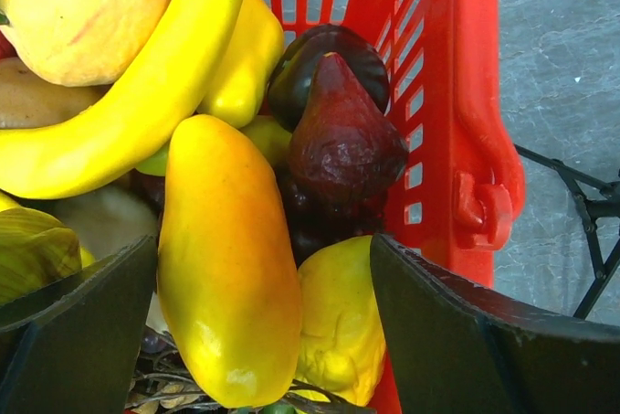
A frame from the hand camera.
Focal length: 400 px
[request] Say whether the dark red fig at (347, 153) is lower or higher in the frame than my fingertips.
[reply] Higher.
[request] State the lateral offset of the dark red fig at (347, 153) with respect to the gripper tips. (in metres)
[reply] 0.033 metres to the right.
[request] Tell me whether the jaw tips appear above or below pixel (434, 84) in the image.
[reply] Below.
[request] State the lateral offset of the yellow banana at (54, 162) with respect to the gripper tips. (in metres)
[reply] 0.082 metres to the left.
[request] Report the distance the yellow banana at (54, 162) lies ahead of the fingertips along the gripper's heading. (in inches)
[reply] 1.1 inches.
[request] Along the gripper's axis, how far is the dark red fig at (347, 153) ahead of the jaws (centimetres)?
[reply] 2.7 centimetres.
